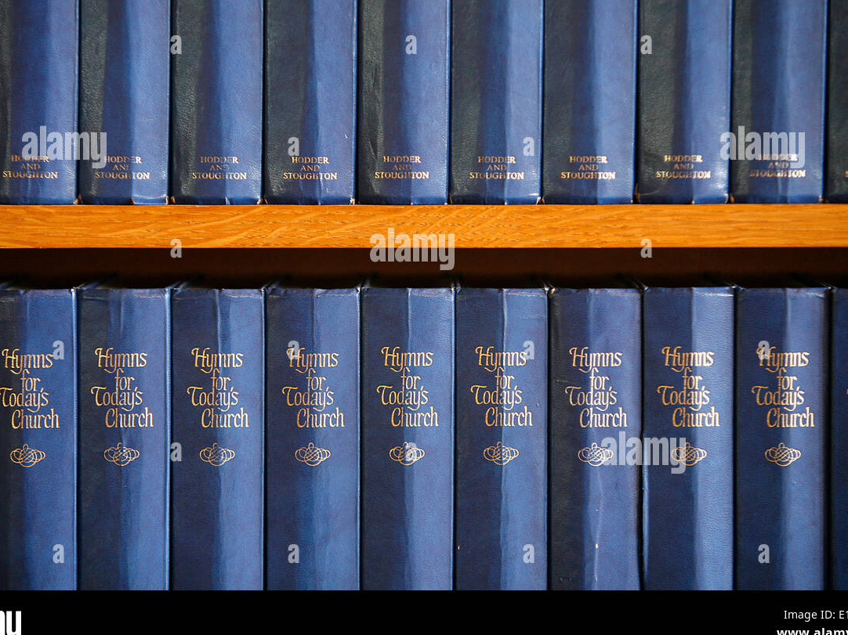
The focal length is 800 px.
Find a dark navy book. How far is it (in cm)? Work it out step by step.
Pixel: (407, 437)
Edge pixels: (407, 588), (409, 288)
Span in pixels = √((409 - 407)² + (588 - 288)²) = 300 px
Physical span ≈ 16.7 cm
Depth = focal length × physical span / span in pixels = 800 × 16.7 / 300 = 44.5 cm
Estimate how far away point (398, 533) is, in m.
0.443
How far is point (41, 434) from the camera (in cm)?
44.0
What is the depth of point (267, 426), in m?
0.446
